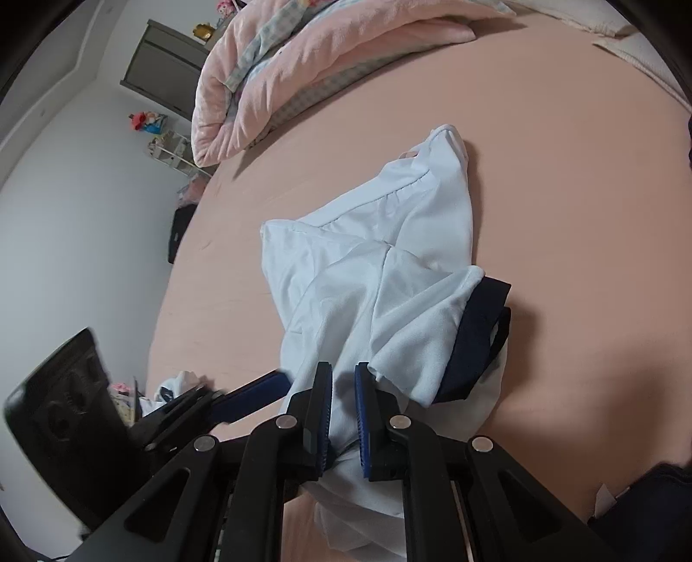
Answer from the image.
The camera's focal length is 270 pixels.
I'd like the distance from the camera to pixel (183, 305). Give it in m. Estimated at 0.645m.
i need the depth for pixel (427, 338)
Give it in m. Looks like 0.107m.
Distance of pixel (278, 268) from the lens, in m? Depth: 0.310m.
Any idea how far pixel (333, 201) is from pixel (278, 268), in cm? I get 10.6cm.
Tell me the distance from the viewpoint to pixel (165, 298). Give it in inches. 34.8in.
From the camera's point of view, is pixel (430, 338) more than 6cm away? yes
